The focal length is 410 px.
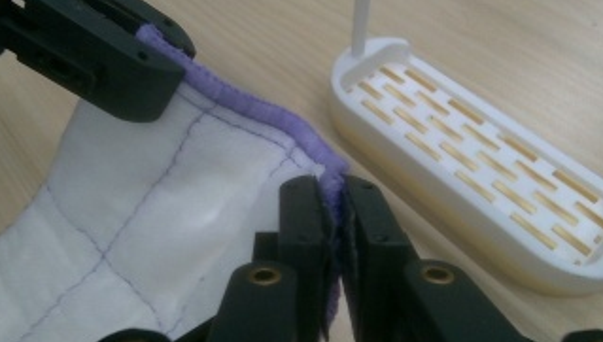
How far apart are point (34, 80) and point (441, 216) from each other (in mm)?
259

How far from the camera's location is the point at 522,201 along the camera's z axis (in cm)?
19.7

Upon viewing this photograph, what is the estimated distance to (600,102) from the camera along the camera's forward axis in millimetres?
247

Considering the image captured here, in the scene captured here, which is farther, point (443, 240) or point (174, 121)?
point (443, 240)

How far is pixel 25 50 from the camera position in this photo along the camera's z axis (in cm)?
10.4

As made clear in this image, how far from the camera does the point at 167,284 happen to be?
0.575 ft

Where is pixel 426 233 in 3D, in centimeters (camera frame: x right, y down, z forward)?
(6.0, 3.0, 20.0)

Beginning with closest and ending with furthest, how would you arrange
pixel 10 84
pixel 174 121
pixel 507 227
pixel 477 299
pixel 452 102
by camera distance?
pixel 477 299, pixel 174 121, pixel 507 227, pixel 452 102, pixel 10 84

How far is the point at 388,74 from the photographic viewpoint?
24.2 cm

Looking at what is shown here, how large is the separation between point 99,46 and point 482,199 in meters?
0.159

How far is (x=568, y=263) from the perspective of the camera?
0.166m

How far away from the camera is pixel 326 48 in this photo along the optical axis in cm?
27.4

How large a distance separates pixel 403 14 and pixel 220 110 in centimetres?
21.8

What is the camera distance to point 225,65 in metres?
0.266

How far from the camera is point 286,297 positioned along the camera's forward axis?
62mm

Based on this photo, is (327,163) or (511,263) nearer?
(327,163)

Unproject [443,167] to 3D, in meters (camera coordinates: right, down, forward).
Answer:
(0.065, -0.002, 0.192)

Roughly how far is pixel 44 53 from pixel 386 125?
0.488ft

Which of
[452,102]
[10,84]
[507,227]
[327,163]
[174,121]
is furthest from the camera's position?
[10,84]

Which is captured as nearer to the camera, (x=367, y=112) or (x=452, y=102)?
(x=367, y=112)

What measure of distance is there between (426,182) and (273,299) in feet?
0.489

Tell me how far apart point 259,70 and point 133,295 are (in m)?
0.154

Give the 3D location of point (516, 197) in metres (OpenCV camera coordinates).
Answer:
(0.102, 0.013, 0.198)
